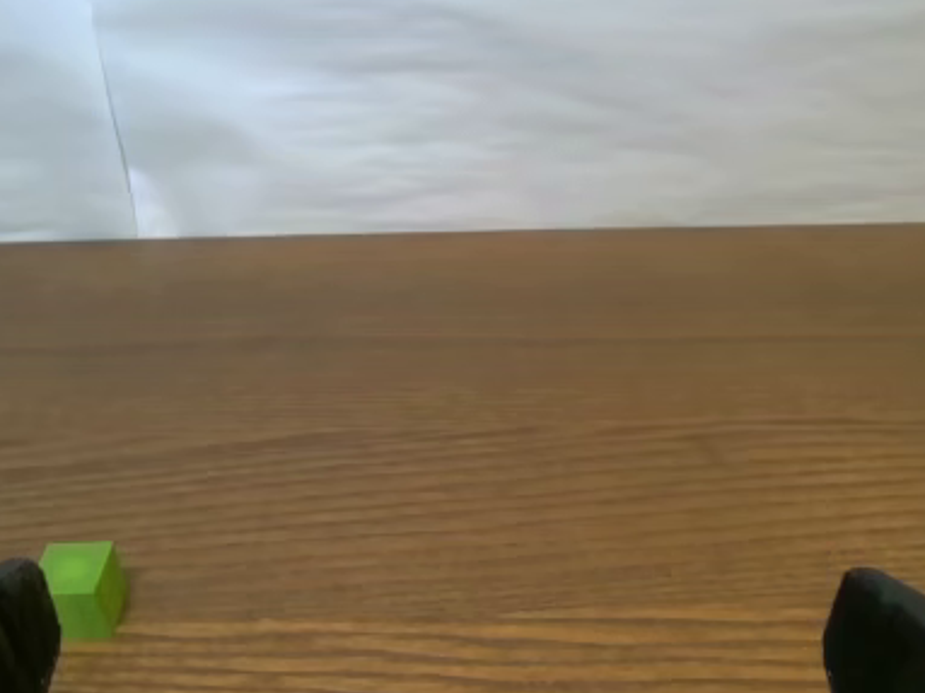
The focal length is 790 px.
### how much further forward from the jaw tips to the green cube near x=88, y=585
14.5 cm

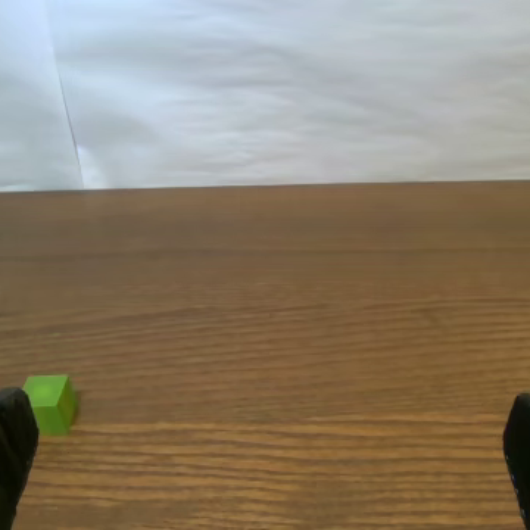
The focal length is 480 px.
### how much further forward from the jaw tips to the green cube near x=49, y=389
15.6 cm

